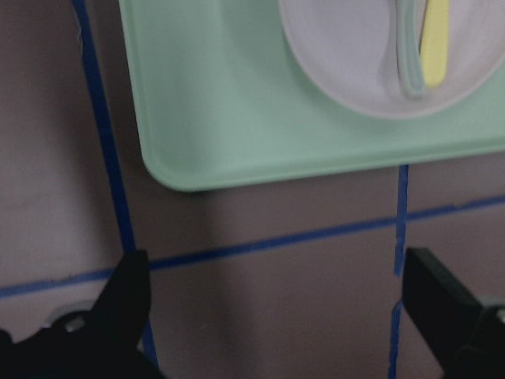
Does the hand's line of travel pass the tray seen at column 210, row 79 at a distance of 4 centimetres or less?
no
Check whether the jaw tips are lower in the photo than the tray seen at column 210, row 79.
Yes.
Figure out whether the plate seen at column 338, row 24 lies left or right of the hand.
For the plate seen at column 338, row 24, it's right.
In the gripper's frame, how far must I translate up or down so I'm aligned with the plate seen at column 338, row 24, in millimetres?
Move the gripper 101 millimetres up.
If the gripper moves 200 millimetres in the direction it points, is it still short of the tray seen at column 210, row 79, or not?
no
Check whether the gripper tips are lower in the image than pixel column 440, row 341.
No.
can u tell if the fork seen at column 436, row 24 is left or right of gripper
right
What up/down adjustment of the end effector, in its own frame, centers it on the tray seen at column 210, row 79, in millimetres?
Move the gripper 64 millimetres up.
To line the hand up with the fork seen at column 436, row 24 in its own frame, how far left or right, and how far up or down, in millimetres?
The gripper should go 122 millimetres right and 102 millimetres up.
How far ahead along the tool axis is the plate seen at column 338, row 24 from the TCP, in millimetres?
About 159 millimetres, forward only.
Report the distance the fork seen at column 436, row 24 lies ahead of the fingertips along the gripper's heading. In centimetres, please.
Approx. 17.2 centimetres.
